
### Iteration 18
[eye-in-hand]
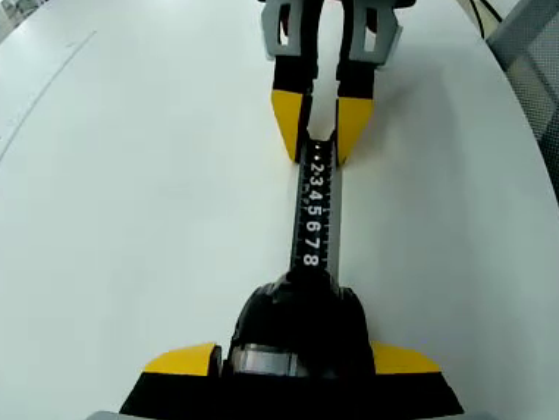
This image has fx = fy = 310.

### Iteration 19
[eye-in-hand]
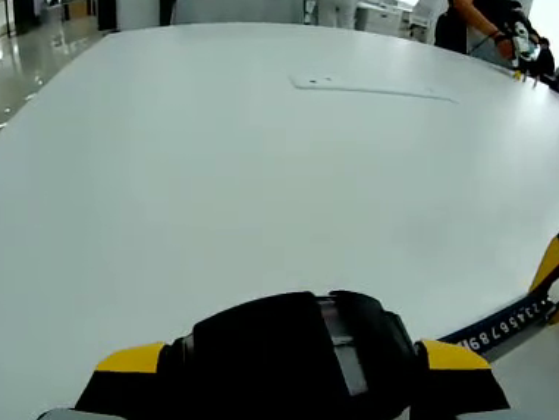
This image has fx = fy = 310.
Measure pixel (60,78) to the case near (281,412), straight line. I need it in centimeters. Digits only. 69.9
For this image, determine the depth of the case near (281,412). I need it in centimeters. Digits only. 6.6
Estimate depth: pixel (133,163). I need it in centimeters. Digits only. 27.5
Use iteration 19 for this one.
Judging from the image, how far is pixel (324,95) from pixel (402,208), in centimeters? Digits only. 24.4
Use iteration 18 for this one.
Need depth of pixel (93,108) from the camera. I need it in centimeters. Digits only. 28.6
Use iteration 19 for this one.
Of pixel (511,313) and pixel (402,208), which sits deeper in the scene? pixel (402,208)
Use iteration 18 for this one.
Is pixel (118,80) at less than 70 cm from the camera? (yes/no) Yes
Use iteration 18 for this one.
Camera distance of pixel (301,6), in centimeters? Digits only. 16.3
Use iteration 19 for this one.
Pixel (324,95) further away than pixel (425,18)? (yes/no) No
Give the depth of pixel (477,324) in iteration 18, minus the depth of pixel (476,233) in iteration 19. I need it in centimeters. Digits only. -8.5
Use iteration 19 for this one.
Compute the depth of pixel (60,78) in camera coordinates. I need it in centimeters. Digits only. 48.6
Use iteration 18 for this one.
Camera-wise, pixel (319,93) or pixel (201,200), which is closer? pixel (201,200)
